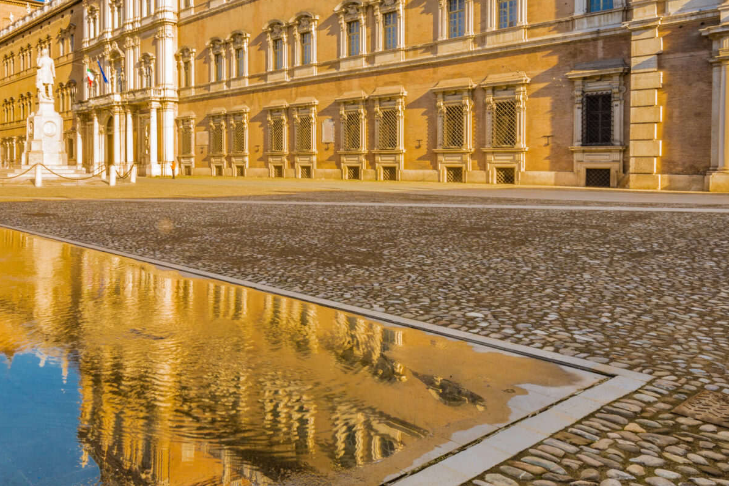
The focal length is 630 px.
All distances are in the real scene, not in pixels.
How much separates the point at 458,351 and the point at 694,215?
36.0 ft

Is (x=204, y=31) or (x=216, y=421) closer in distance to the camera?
(x=216, y=421)

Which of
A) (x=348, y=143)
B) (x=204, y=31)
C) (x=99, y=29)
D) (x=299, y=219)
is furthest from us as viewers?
(x=99, y=29)

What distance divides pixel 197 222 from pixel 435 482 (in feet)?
32.1

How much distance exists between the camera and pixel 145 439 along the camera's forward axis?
2.61m

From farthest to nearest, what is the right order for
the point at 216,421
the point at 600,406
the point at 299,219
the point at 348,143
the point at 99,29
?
1. the point at 99,29
2. the point at 348,143
3. the point at 299,219
4. the point at 600,406
5. the point at 216,421

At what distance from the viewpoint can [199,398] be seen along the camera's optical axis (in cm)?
312

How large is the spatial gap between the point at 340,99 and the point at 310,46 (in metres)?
3.59

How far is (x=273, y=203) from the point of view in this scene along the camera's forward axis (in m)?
16.5

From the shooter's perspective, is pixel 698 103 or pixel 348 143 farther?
pixel 348 143

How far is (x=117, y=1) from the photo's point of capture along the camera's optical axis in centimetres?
4140

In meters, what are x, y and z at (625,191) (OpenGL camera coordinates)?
(7.63, 1.67, -21.52)

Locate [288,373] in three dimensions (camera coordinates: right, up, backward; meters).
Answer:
(-0.46, -0.73, -3.56)

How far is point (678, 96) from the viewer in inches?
854

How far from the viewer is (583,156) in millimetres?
23600

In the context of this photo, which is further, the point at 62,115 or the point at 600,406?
the point at 62,115

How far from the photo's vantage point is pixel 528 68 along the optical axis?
24.5 meters

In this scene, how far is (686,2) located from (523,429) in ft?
71.6

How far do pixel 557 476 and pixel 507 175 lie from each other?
23441mm

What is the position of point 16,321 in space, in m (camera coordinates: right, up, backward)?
(-2.61, -0.59, -4.29)

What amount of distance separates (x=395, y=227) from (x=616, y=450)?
26.8 feet

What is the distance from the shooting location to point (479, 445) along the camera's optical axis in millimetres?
2813

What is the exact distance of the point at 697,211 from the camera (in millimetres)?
14450
